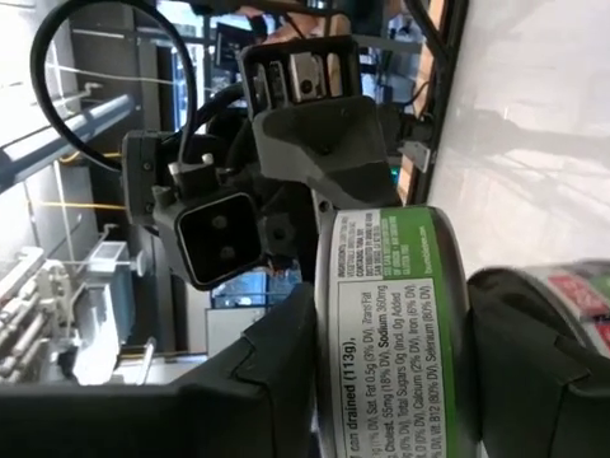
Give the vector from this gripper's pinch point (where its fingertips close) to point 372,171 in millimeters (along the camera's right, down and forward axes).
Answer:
(7, -44, 59)

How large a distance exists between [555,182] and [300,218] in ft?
1.369

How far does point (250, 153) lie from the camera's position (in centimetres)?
28.0

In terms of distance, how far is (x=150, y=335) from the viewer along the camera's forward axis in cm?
513.7

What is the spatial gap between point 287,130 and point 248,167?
5.9 centimetres

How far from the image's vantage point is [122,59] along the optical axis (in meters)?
4.201

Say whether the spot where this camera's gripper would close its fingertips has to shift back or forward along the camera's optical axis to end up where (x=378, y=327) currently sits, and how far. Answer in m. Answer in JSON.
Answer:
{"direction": "back", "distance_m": 0.023}

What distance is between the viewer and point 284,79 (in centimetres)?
19.9

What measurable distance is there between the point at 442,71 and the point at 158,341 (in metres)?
5.123

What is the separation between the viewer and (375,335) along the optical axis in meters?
0.085

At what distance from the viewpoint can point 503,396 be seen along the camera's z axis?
0.071 meters

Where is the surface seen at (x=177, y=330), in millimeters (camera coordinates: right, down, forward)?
(-1560, 1249, 5231)

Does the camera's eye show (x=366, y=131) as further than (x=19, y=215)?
No

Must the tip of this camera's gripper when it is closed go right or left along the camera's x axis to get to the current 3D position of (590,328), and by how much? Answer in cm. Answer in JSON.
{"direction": "right", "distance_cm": 5.2}

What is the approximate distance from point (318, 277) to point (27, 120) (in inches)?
177.23

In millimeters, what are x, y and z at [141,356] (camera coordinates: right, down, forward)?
(-1855, 1465, 4880)

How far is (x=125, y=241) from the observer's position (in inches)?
191.74

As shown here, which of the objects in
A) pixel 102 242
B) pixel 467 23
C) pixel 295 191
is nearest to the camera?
pixel 295 191

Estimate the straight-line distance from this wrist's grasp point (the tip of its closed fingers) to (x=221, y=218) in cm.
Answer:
13.6

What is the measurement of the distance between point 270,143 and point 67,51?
4.820m

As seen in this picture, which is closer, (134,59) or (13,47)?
(13,47)

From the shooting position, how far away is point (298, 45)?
0.194m

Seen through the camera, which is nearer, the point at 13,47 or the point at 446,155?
the point at 446,155

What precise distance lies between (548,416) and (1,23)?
4676 millimetres

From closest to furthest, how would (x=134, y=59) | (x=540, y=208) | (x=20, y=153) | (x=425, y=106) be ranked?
(x=540, y=208) < (x=425, y=106) < (x=20, y=153) < (x=134, y=59)

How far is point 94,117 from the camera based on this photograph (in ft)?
10.743

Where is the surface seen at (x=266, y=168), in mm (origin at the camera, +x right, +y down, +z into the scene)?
(-17, -28, 193)
